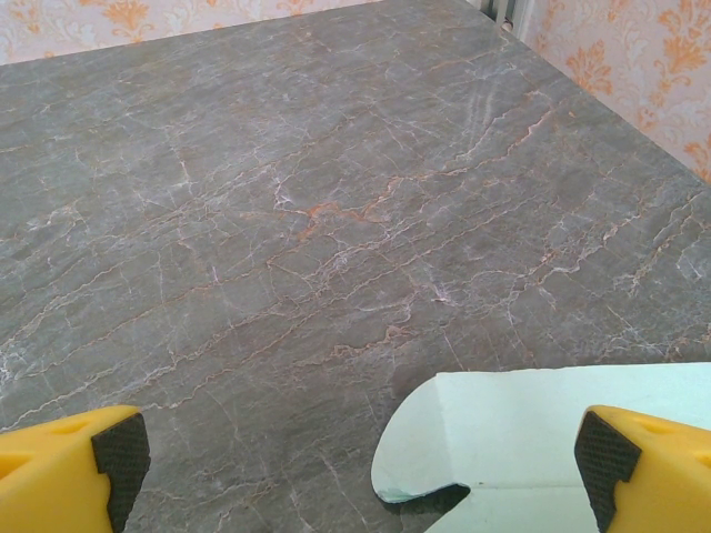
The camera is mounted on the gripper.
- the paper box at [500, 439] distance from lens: 15.0 cm
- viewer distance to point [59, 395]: 16.9 cm
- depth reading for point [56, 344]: 18.4 cm
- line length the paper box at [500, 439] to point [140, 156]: 25.5 cm
